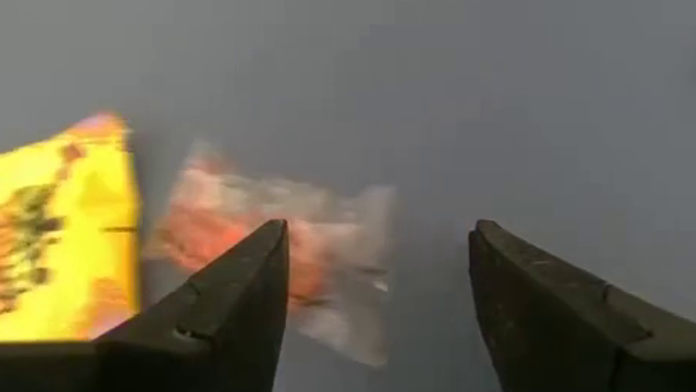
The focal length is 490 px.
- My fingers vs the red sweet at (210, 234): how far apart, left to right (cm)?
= left: 4.5
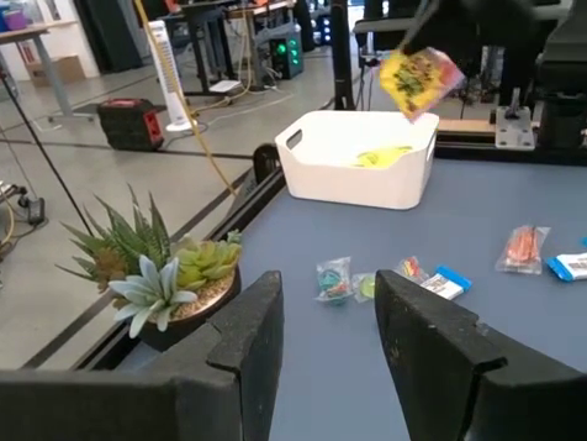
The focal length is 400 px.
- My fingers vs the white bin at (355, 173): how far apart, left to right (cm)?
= right: 6.2
